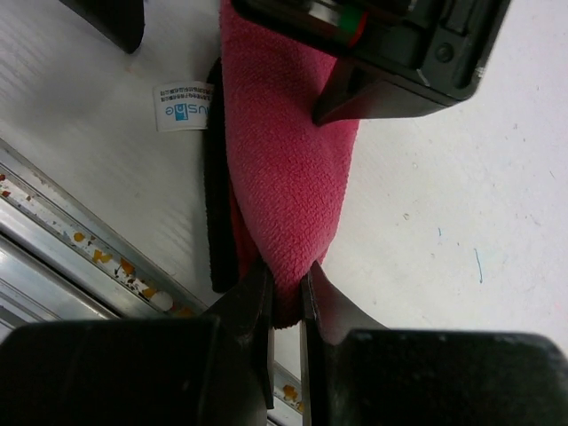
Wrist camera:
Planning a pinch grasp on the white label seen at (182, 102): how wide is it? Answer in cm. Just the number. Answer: 2.4
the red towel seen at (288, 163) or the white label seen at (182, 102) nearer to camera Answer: red towel
